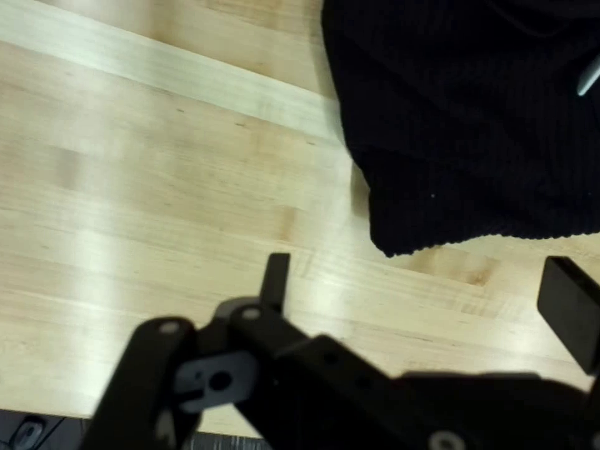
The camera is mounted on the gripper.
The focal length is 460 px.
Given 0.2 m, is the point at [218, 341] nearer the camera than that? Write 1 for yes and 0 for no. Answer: 1
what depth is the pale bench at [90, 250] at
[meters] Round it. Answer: 0.33
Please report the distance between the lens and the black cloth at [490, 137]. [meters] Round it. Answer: 0.27
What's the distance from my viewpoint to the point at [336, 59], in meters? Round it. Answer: 0.27
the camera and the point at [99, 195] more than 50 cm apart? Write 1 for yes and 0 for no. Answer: 0
